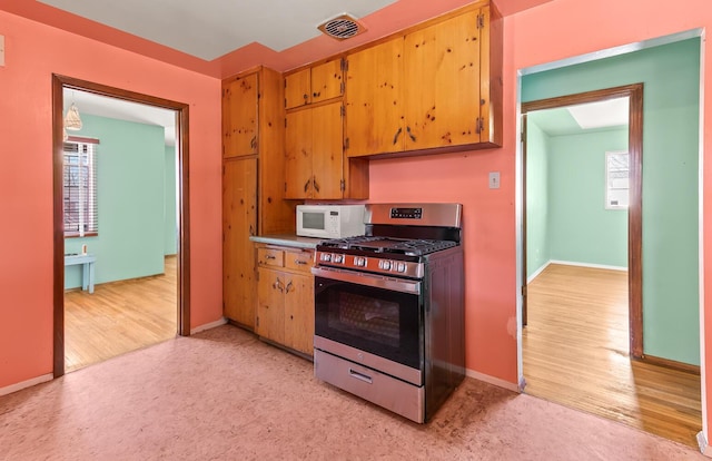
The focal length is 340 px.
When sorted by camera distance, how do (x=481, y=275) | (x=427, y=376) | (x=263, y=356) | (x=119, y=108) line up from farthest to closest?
(x=119, y=108) > (x=263, y=356) > (x=481, y=275) > (x=427, y=376)

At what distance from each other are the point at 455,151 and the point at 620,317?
9.52 ft

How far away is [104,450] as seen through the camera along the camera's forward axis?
171 cm

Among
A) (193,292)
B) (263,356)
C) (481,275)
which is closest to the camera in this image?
(481,275)

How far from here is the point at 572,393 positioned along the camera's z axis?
222 centimetres

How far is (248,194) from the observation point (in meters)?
3.23

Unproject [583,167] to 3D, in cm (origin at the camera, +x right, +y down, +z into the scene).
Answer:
(447, -123, 659)

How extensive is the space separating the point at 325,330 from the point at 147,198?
16.0ft

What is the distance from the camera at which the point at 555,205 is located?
22.8 feet

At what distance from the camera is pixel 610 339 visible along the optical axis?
311 cm

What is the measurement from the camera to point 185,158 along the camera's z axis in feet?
10.5

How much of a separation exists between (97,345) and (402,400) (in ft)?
9.16

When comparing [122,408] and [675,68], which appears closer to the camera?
[122,408]

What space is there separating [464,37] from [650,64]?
1751 millimetres

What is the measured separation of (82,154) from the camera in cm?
500

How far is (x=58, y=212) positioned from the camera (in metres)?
2.46

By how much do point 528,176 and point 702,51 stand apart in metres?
3.72

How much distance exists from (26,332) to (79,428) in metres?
0.95

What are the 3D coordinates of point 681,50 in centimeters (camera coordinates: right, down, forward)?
(245, -135, 253)

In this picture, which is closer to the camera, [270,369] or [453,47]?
[453,47]

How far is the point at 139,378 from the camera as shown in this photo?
7.99 feet

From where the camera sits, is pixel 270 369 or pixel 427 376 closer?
pixel 427 376

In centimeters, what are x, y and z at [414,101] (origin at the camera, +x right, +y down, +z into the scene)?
(41, -89, 233)
